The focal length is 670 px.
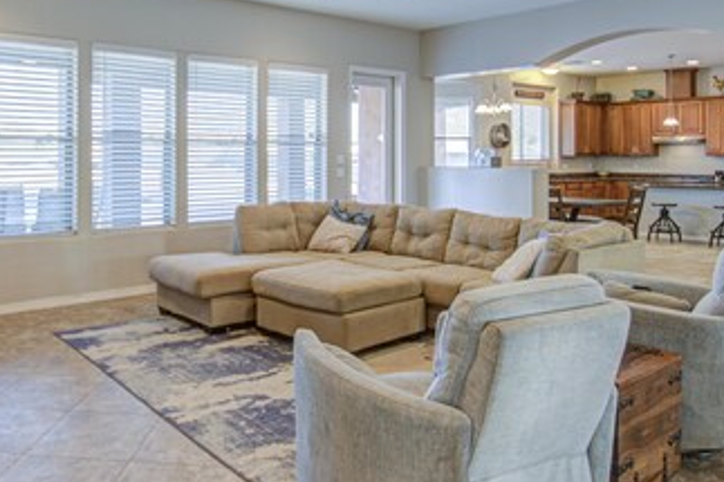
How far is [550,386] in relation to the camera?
79.7 inches

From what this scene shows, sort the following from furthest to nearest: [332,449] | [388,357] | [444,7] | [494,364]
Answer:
[444,7], [388,357], [332,449], [494,364]

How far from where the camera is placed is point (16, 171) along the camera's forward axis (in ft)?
17.4

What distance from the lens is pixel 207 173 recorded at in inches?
261

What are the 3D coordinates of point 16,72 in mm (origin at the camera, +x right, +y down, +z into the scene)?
(-2922, -1411, 5196)

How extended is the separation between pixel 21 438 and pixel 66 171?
3.05 metres

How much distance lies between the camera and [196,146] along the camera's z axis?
21.4 feet

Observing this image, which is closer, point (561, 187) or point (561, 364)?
point (561, 364)

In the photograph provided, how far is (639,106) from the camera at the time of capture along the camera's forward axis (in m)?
13.2

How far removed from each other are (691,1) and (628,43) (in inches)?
146

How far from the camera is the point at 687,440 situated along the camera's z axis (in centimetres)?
328

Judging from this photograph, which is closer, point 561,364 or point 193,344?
point 561,364

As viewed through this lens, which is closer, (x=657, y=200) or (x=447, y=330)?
(x=447, y=330)

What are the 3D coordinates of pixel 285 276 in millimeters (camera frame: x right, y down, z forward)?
(-570, 243, 4853)

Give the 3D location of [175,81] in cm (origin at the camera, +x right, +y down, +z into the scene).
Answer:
(-184, -156, 626)

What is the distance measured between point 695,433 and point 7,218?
4931 millimetres

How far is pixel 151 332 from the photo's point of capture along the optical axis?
4.93 metres

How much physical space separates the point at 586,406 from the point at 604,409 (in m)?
0.17

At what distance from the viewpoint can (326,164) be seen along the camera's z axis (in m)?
7.76

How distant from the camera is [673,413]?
2.98m

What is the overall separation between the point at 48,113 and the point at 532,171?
522 centimetres

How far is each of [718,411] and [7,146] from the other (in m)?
5.10

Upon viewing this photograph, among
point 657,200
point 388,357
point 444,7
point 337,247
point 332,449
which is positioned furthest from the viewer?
point 657,200
